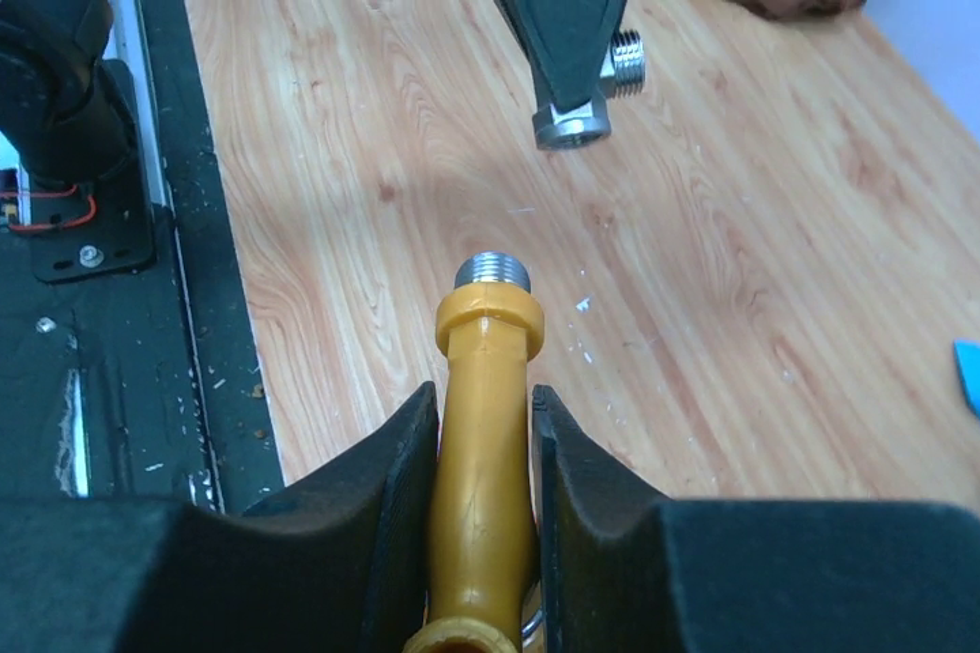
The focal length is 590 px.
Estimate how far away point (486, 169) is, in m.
0.48
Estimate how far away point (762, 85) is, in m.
0.58
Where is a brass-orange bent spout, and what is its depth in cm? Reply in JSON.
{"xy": [487, 329], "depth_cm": 13.6}
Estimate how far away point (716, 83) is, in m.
0.57
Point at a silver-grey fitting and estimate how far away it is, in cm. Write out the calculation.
Location: (568, 129)
Edges: (535, 134), (644, 65)
Span in pixels = √((644 - 535)² + (134 - 65)²) = 129 px
Physical span ≈ 4.1 cm
Depth = focal length × physical span / span in pixels = 590 × 4.1 / 129 = 18.8 cm
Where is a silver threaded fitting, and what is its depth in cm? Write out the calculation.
Location: (492, 265)
Edges: (459, 269), (527, 272)
Span in pixels = √((527 - 459)² + (272 - 269)²) = 68 px
Physical span ≈ 1.8 cm
Depth = focal length × physical span / span in pixels = 590 × 1.8 / 68 = 15.6 cm
